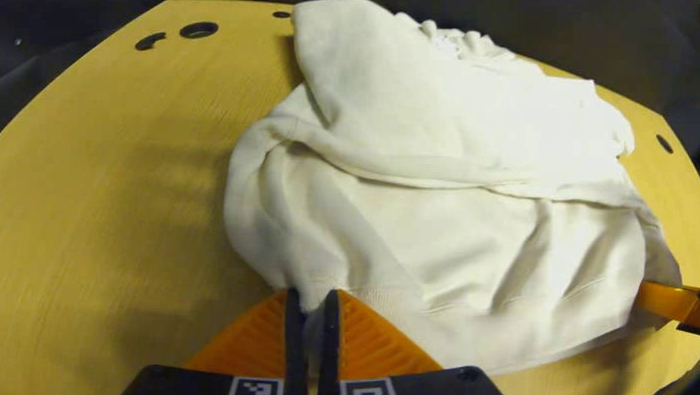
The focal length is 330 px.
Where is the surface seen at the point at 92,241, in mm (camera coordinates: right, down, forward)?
(-173, 42, 165)

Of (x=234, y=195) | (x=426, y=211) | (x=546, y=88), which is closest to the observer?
(x=234, y=195)

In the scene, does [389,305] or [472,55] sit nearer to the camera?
[389,305]

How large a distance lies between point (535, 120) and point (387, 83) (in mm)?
175

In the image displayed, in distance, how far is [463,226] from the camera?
0.214 metres

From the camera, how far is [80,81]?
25.5 centimetres

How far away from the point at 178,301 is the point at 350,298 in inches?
4.10

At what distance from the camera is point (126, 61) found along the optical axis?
28.9 centimetres

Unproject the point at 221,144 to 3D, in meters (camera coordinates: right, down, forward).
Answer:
(-0.102, -0.046, 0.234)

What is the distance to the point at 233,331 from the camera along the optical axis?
0.335ft

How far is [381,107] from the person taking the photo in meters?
0.239

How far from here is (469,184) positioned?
0.759ft

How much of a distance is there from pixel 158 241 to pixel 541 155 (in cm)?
32.7

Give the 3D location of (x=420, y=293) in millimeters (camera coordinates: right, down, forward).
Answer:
(41, 63, 174)

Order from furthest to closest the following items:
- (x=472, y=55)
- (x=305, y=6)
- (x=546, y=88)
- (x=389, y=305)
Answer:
1. (x=472, y=55)
2. (x=546, y=88)
3. (x=305, y=6)
4. (x=389, y=305)

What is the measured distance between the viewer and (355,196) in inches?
8.31

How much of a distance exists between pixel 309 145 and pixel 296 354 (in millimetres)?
157

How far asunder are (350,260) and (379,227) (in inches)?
1.68

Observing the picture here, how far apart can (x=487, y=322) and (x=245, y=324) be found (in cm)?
14.0

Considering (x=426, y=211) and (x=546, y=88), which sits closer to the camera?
(x=426, y=211)

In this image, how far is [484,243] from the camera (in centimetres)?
20.6

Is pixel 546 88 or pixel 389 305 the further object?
pixel 546 88

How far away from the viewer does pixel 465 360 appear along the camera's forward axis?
0.150 m
